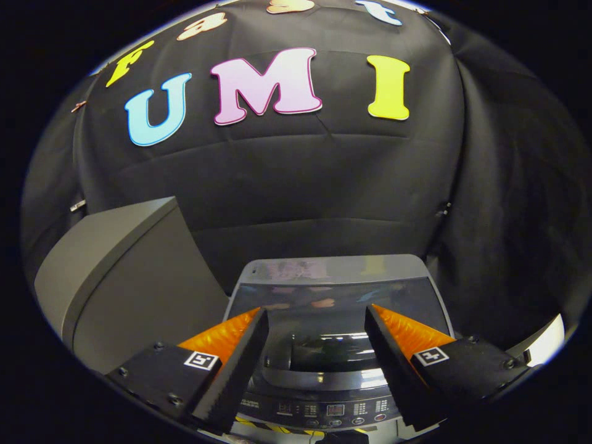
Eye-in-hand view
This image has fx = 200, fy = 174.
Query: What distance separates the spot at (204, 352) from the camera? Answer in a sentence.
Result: The camera is separated from the spot at (204, 352) by 7.4 centimeters.
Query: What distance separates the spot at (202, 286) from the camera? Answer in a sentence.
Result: The camera is separated from the spot at (202, 286) by 32.9 centimeters.
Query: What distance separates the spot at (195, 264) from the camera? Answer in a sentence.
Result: The camera is separated from the spot at (195, 264) by 32.1 centimeters.
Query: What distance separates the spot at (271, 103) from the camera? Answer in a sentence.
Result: The camera is separated from the spot at (271, 103) by 53.8 centimeters.
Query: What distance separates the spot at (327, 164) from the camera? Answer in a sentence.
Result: The camera is separated from the spot at (327, 164) by 66.3 centimeters.
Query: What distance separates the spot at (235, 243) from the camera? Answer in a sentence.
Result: The camera is separated from the spot at (235, 243) by 84.7 centimeters.
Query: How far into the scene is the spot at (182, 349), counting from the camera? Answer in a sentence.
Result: Looking through the camera, the spot at (182, 349) is about 6.8 centimeters away.
